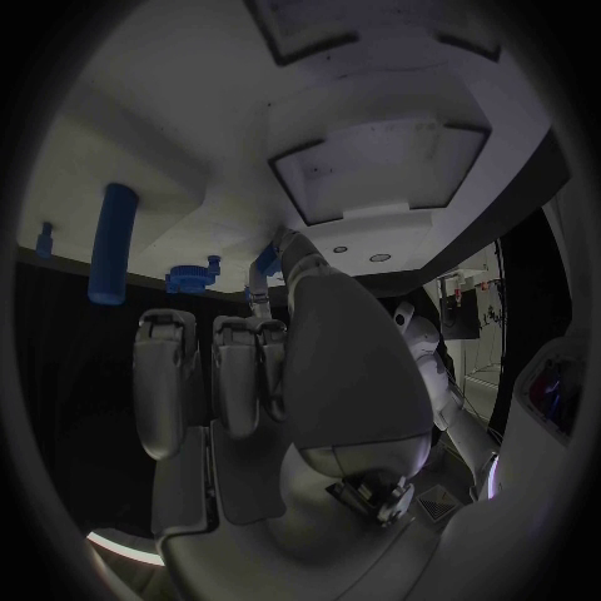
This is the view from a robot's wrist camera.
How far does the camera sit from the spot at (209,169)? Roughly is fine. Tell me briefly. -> Estimated at 6 centimeters.
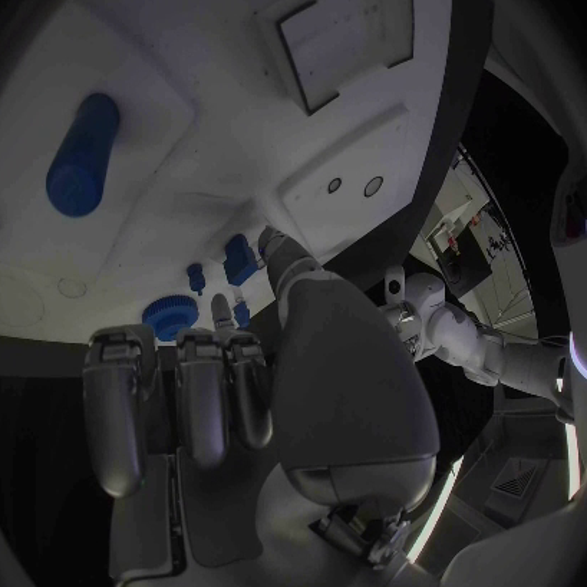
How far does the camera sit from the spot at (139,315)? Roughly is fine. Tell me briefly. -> Estimated at 15 centimeters.
